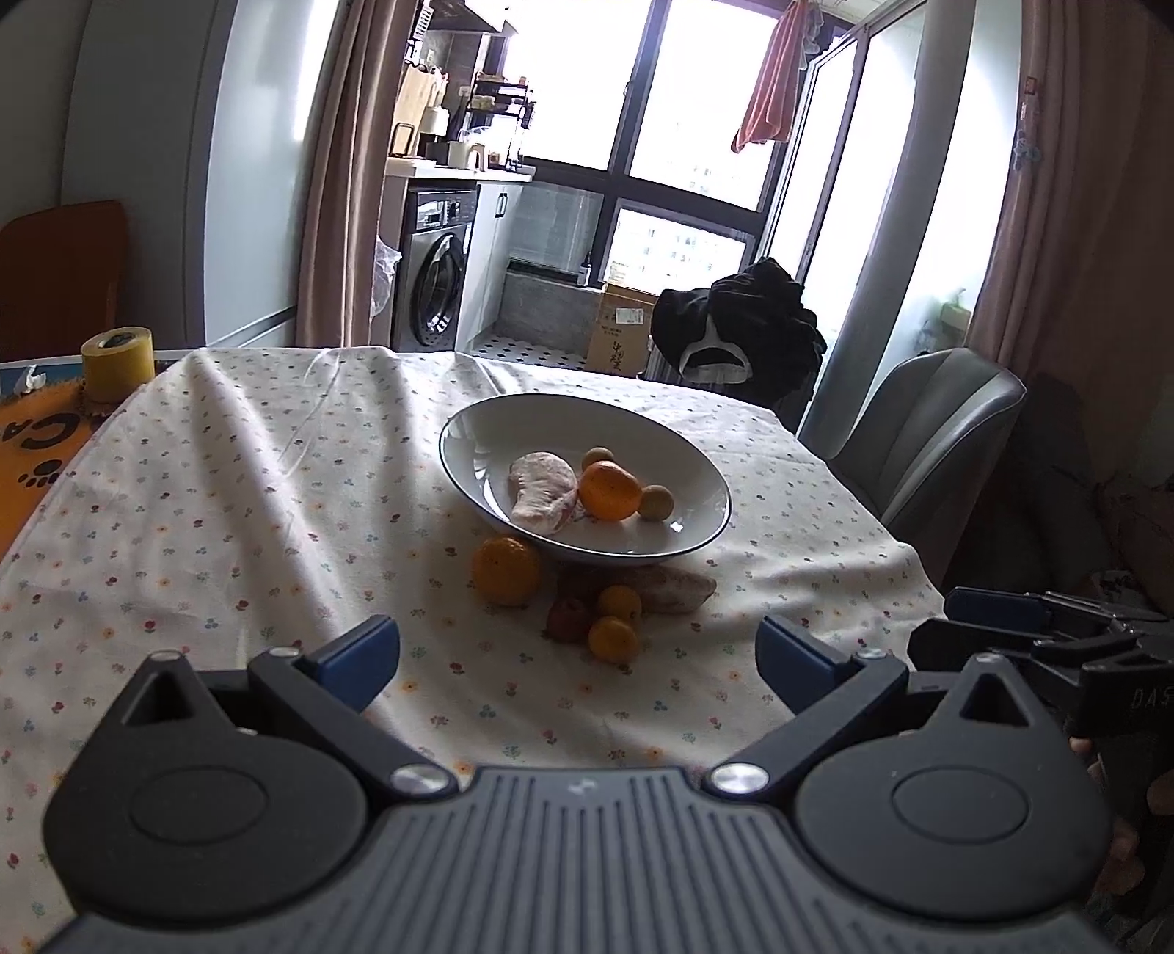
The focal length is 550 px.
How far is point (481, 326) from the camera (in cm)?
269.3
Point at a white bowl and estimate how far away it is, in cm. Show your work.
Position in the image: (483, 439)
Endpoints: (439, 445), (729, 517)
Apparent size = √((729 − 439)² + (517 − 445)²) = 299 px
True size ≈ 20.4 cm
Depth = focal length × true size ÷ apparent size = 550 × 20.4 ÷ 299 = 37.5 cm
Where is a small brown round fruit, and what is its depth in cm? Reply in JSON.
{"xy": [658, 501], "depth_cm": 38.5}
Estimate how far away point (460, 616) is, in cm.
28.6
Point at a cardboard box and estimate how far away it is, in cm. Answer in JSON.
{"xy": [621, 336], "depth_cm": 255.1}
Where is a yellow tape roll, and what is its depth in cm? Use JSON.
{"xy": [124, 349], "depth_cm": 36.2}
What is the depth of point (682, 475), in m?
0.423
